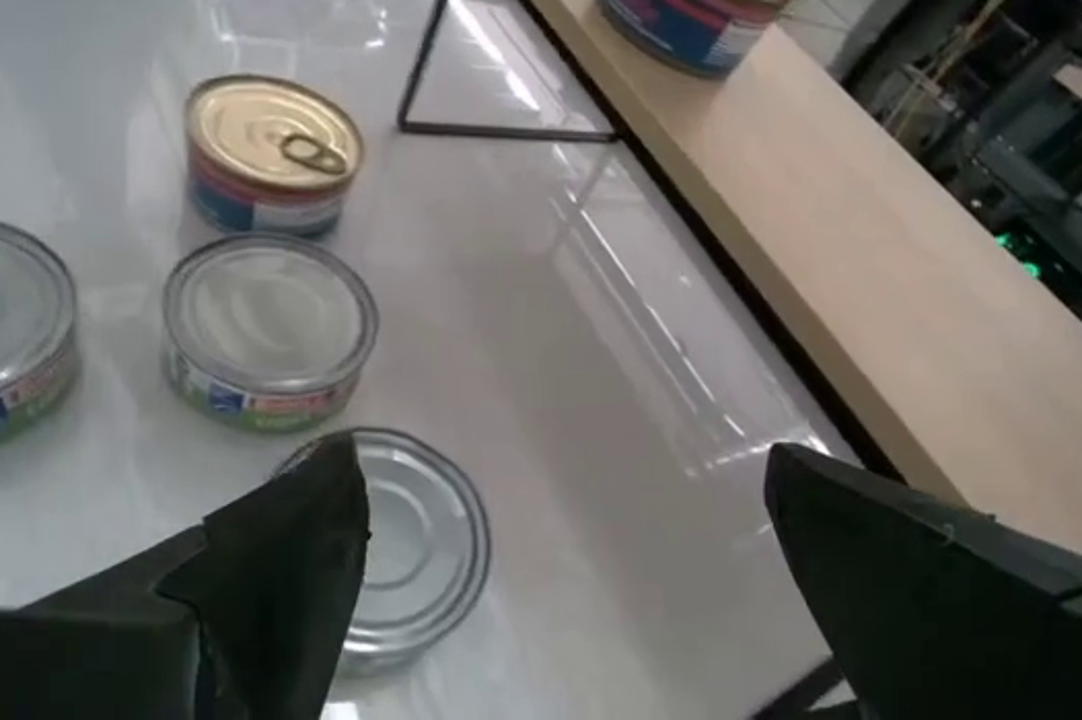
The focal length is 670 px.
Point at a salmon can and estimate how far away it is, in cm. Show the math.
Pixel: (274, 155)
Edges: (187, 150), (361, 160)
Size in the image = √((361 − 187)² + (160 − 150)²) = 174 px
Actual size ≈ 8.2 cm
Depth = focal length × actual size ÷ size in the image = 670 × 8.2 ÷ 174 = 31.6 cm
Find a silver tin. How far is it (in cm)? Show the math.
Pixel: (270, 309)
Edges: (165, 292), (361, 371)
Size in the image = √((361 − 165)² + (371 − 292)²) = 211 px
Actual size ≈ 8.4 cm
Depth = focal length × actual size ÷ size in the image = 670 × 8.4 ÷ 211 = 26.7 cm
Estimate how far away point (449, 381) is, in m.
0.341
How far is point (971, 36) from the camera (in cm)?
261.2
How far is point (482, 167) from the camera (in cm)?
46.9
